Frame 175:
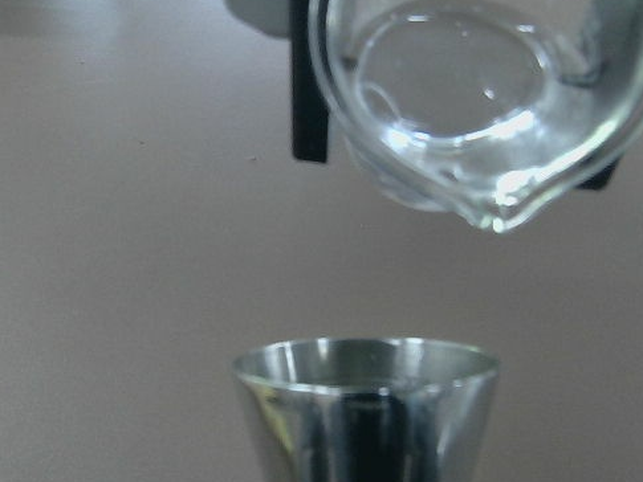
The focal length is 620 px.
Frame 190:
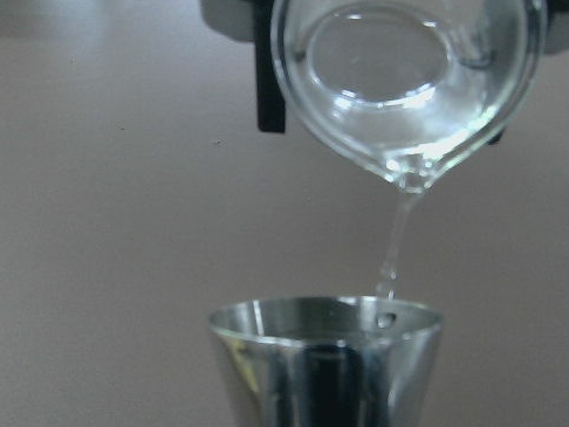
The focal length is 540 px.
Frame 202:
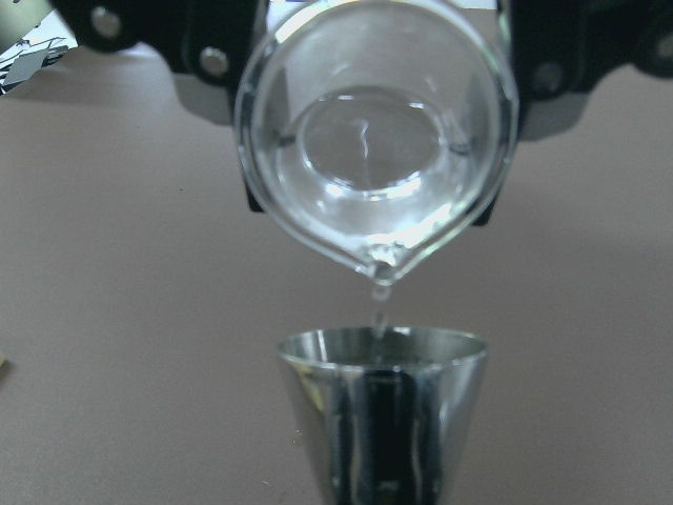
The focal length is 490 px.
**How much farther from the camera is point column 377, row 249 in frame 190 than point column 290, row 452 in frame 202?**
10 cm.

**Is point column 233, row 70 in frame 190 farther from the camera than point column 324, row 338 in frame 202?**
Yes.

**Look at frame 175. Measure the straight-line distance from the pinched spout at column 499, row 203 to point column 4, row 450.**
28 cm.

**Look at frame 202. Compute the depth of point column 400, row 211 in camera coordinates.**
13 cm.

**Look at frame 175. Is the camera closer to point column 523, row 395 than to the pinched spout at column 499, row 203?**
No.

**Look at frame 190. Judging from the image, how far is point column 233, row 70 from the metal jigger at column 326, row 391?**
55 cm.

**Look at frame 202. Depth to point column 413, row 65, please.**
11 cm.

